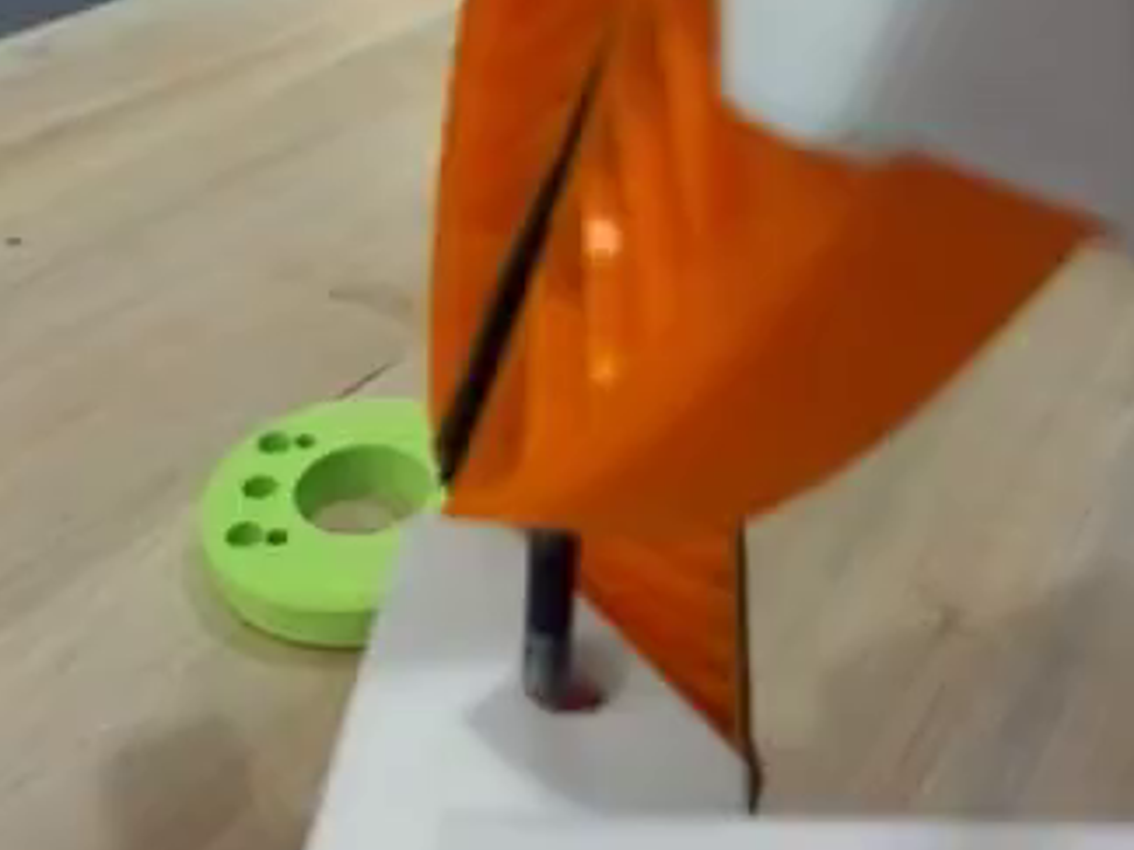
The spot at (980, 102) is 10.1 inches above the work surface.
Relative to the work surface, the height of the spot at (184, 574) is 0.0 inches.
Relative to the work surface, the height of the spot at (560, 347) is 8.9 inches.
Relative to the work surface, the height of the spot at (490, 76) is 9.1 inches.
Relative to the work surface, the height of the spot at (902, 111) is 10.1 inches.
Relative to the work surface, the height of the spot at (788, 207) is 9.7 inches.
